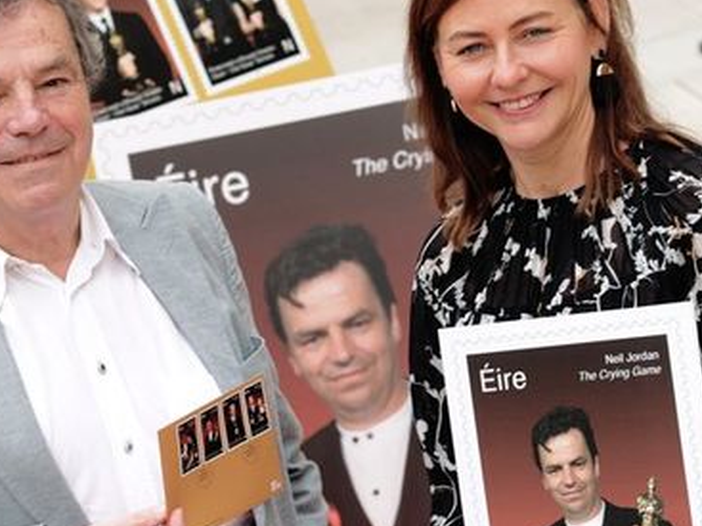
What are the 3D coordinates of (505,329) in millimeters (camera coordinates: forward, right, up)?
(2615, 194, -84)

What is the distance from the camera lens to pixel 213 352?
3.07 metres

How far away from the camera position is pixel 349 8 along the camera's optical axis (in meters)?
12.0

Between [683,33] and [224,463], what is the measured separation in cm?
771

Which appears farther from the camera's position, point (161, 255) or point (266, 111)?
point (266, 111)

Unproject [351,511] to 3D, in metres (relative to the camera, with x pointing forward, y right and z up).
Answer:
(4.57, 0.00, -0.55)

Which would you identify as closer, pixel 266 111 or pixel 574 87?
pixel 574 87

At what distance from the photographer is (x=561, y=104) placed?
2.76 m

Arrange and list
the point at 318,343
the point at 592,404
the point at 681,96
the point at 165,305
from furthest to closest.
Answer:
the point at 681,96
the point at 318,343
the point at 165,305
the point at 592,404

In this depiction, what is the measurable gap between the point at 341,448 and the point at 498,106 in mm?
1895

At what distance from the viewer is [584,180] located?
2.83 meters

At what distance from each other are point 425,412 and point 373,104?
5.28 ft

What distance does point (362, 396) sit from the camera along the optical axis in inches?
178

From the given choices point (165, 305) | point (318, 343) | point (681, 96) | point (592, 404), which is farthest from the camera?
point (681, 96)

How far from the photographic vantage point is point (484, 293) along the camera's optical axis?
2870 millimetres

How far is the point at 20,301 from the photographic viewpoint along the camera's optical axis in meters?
3.01

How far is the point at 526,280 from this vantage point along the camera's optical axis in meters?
2.83

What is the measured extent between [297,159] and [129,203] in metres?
1.38

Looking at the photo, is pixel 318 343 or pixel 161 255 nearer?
pixel 161 255

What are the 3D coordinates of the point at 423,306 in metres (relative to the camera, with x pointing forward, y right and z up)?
(2.97, 0.10, -0.06)

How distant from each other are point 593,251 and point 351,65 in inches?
324

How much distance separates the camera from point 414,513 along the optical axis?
4565 millimetres

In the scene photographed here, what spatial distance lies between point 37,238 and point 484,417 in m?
0.75
